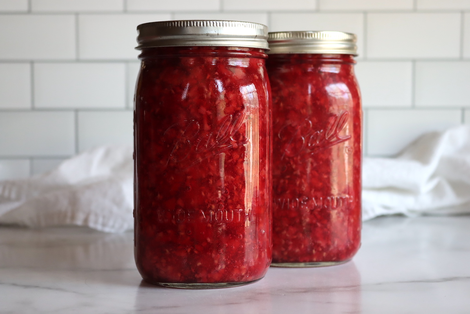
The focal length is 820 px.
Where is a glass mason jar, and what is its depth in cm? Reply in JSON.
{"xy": [201, 154], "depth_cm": 53.7}
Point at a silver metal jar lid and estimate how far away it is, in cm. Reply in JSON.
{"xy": [202, 34], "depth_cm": 53.3}
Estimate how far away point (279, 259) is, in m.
0.61
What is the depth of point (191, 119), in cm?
53.5
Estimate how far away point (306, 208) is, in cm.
60.7
